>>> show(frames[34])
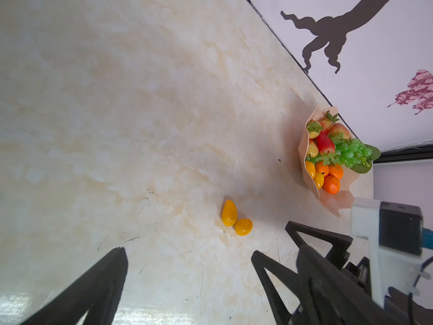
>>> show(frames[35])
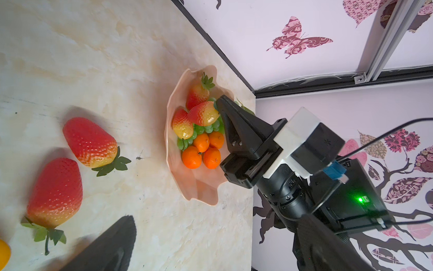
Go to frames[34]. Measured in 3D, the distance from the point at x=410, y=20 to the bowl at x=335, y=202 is 0.43 meters.
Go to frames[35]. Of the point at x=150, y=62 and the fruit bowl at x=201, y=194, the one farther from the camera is the fruit bowl at x=201, y=194.
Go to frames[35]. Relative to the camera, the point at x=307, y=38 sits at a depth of 0.53 meters.
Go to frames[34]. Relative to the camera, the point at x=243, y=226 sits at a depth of 0.31 meters.
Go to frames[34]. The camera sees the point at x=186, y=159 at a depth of 0.28 meters.
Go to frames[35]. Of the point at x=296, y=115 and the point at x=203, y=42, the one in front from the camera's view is the point at x=296, y=115.
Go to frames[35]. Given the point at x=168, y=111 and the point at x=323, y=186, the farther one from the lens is the point at x=168, y=111.
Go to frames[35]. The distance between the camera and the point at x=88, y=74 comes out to 0.21 meters.
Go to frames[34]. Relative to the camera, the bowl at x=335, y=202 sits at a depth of 0.46 meters.
